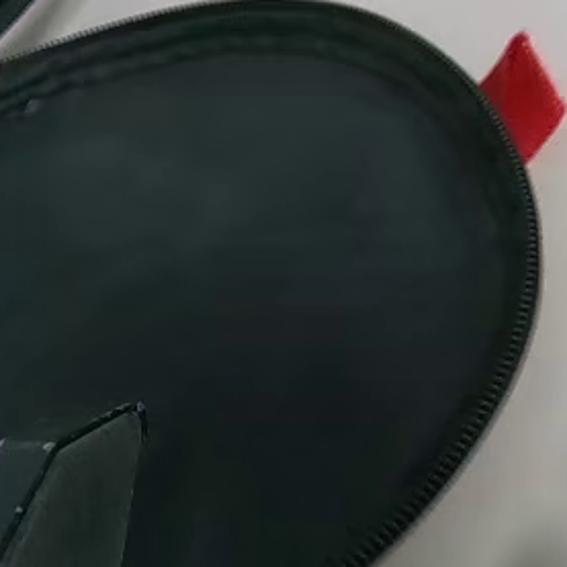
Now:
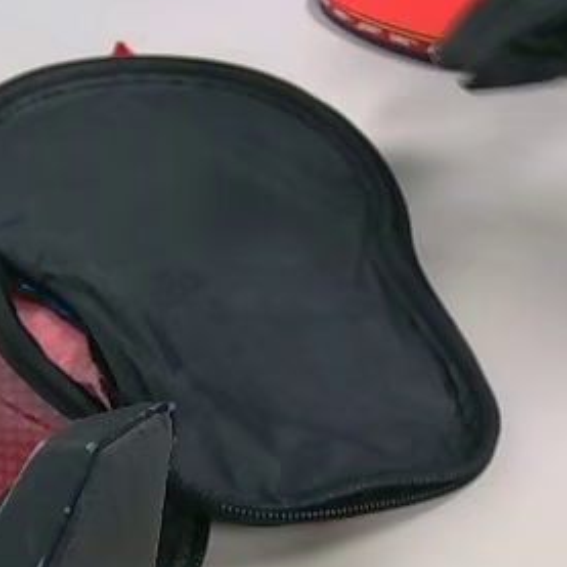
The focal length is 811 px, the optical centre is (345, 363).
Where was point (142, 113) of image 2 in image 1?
out of view
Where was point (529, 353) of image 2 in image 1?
out of view
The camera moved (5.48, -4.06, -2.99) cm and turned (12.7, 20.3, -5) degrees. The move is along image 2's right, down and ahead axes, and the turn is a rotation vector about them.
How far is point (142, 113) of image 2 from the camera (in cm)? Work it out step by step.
Same point in image 1: out of view, so can't triangulate
Depth by eye ~ 36.0 cm
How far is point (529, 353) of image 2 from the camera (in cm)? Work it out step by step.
Same point in image 1: out of view, so can't triangulate
Depth by eye ~ 27.5 cm
